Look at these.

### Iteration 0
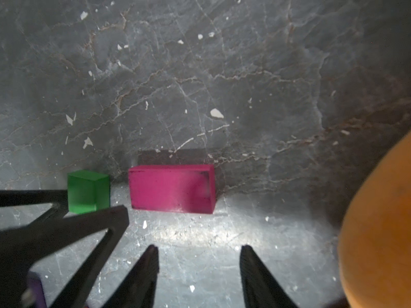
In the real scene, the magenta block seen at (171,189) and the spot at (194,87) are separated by 2.6 inches, point to point.

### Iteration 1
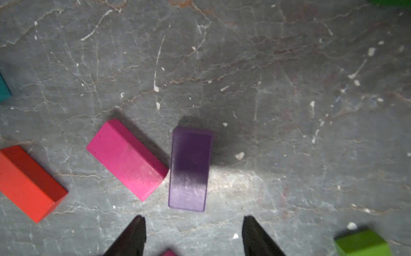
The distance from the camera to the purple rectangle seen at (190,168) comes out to 5.0 inches.
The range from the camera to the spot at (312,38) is 4.8 inches.

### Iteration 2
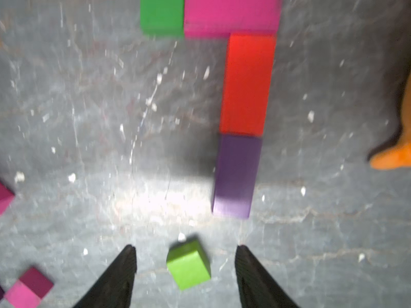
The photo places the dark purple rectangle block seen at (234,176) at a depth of 5.3 inches.
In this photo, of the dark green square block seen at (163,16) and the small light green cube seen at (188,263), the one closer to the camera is the dark green square block.
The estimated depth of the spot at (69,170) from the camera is 5.7 inches.

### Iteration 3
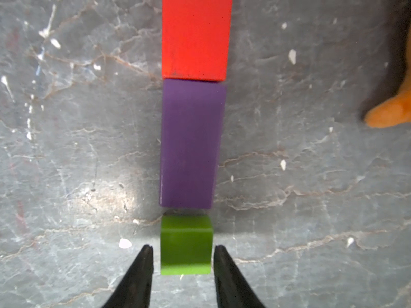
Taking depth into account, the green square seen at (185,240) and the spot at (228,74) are 3.4 inches apart.
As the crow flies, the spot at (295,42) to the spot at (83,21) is 4.2 inches.
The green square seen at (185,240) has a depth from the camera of 3.7 inches.

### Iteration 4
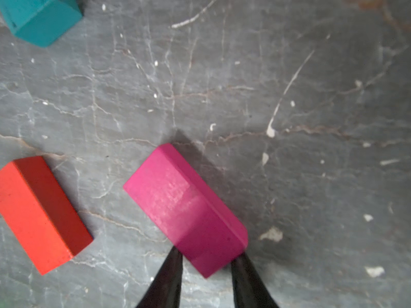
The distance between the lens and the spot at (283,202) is 3.4 inches.
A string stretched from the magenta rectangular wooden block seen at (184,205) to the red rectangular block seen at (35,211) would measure 3.4 inches.
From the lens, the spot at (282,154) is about 3.3 inches away.
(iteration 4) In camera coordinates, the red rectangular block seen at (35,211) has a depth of 3.9 inches.

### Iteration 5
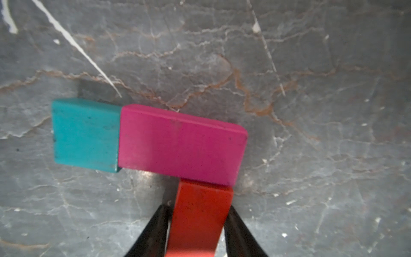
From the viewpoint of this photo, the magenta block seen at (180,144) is 2.7 inches away.
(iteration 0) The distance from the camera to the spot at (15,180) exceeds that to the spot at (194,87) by 2.2 inches.
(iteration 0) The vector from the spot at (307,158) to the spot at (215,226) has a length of 3.0 inches.
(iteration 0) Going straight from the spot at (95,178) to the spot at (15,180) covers 4.6 inches.
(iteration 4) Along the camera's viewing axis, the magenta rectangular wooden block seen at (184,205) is 3.2 inches out.
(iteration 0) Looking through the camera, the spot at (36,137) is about 6.2 inches away.
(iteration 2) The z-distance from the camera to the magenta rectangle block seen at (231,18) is 4.5 inches.
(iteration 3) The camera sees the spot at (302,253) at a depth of 5.2 inches.
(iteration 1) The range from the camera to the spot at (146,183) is 5.1 inches.
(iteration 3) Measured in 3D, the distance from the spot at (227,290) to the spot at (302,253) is 3.6 inches.
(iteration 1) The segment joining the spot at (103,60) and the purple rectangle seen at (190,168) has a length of 4.1 inches.
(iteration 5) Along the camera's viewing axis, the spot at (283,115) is 3.2 inches out.
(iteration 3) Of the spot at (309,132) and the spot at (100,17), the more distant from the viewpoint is the spot at (309,132).
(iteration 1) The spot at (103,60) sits 5.0 inches from the camera.
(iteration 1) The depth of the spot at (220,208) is 5.8 inches.
